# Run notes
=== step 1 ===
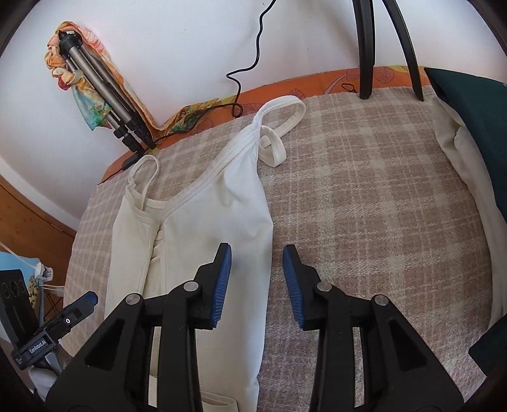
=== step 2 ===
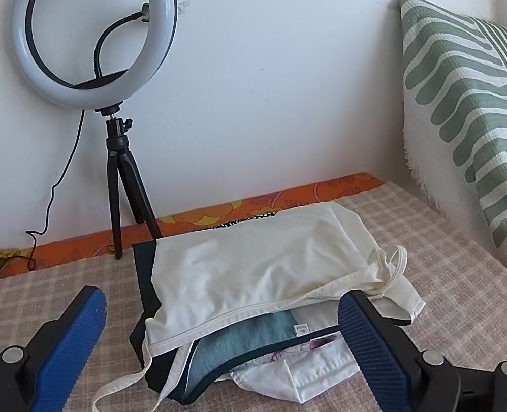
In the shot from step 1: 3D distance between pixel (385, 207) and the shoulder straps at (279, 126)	12.7 cm
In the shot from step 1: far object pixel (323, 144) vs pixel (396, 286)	Pixel (323, 144)
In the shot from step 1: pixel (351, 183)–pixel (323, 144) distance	4.6 cm
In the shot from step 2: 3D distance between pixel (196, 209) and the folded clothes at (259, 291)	31.1 cm
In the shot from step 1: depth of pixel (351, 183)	12.4 cm
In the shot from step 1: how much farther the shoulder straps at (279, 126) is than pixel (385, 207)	8.0 cm
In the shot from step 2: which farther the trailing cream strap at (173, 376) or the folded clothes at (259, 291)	The folded clothes
